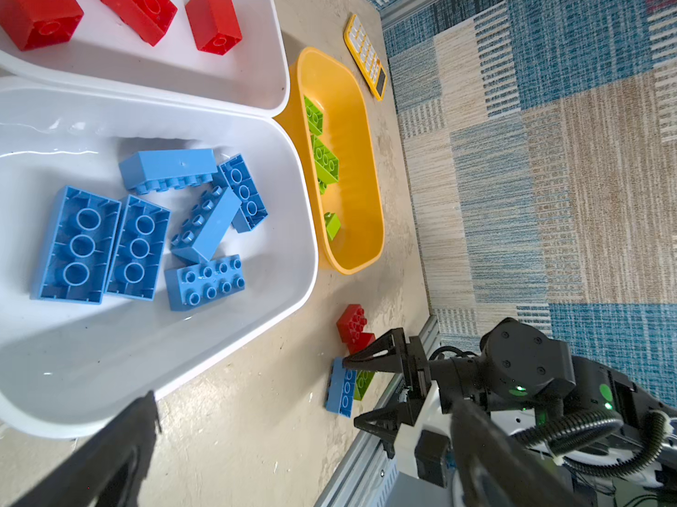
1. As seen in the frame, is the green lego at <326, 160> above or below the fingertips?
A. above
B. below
A
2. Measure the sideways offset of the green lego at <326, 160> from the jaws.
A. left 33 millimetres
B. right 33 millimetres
B
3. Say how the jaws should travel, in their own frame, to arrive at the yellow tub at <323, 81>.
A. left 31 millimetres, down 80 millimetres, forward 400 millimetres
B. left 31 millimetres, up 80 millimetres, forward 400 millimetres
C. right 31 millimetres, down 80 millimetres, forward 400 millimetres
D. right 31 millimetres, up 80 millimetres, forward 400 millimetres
D
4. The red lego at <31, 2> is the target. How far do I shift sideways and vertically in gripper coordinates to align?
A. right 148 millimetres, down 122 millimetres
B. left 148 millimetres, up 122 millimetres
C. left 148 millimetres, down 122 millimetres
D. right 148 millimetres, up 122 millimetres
B
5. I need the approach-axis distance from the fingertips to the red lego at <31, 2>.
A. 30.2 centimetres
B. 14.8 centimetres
B
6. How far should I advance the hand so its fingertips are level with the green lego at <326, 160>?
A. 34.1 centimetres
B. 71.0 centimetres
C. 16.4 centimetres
A
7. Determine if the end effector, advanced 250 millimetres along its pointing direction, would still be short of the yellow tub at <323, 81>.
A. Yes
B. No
A
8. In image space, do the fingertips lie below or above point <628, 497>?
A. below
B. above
B
